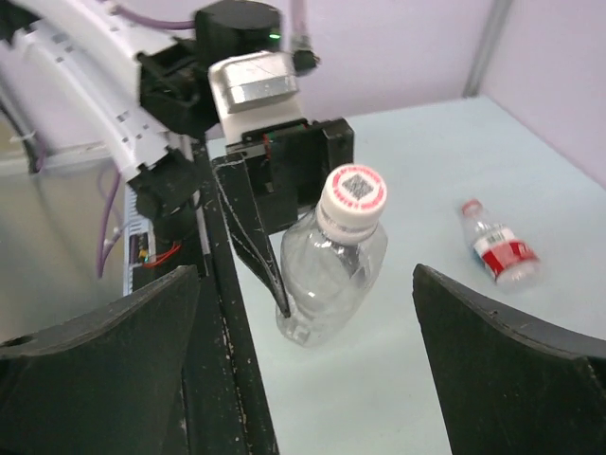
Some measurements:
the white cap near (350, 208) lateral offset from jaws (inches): 0.8 right
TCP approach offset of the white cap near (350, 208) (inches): 1.1
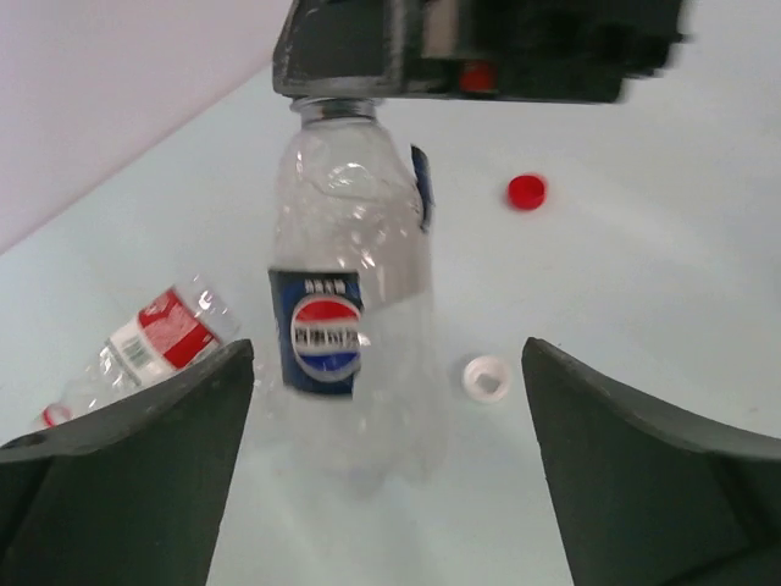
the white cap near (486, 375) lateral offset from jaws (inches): 2.6 right
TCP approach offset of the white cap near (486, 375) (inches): 3.3
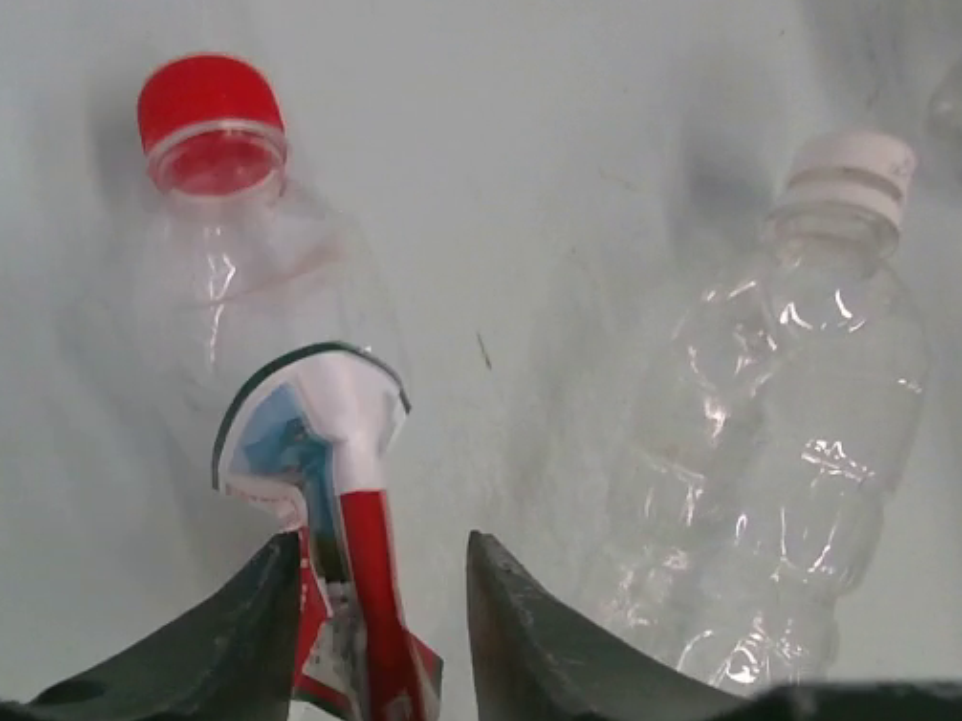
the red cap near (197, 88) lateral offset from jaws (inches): 1.6 left
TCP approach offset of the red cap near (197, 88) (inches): 3.4
